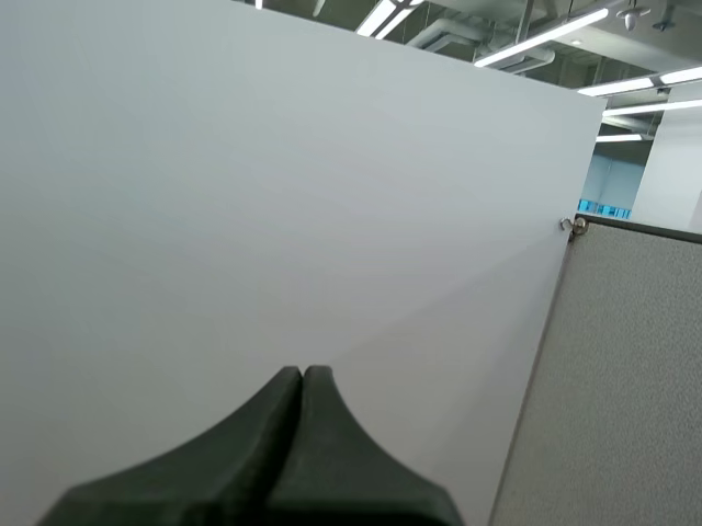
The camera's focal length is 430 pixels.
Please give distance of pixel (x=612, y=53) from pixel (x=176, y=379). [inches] 167.8 inches
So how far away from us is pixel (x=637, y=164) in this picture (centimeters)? 435.7 centimeters
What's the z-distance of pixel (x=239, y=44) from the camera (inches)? 15.7 inches
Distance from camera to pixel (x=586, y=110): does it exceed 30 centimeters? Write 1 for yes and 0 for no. 1
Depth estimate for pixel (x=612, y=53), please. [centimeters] 348.4 centimeters
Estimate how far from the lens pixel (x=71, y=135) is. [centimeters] 39.3 centimeters
